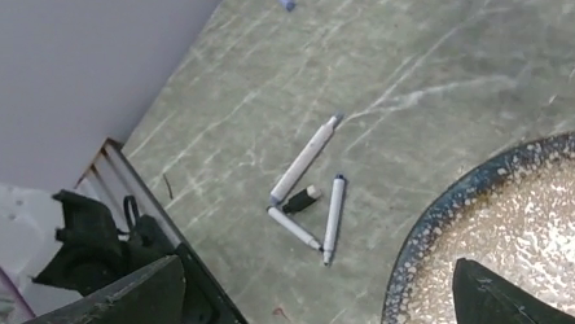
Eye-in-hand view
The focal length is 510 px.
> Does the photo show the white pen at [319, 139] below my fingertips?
No.
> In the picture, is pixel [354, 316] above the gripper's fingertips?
No.
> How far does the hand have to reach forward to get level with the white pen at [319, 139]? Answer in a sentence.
The forward offset of the white pen at [319, 139] from the gripper's fingertips along the gripper's axis is 293 mm.
